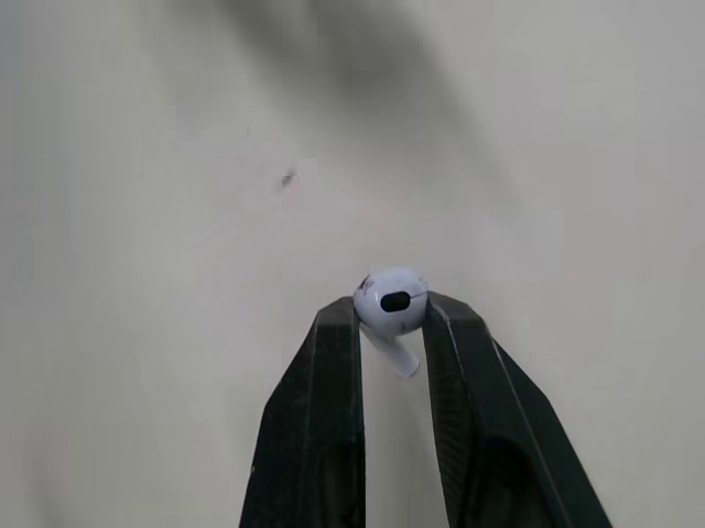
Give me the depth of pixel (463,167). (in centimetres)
17.6 cm
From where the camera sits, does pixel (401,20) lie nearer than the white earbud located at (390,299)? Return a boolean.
false
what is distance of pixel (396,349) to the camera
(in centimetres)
10.6 cm
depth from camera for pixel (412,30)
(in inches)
7.6 in
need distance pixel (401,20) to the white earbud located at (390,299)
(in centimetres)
15.8 cm
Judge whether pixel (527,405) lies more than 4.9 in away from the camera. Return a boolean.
false
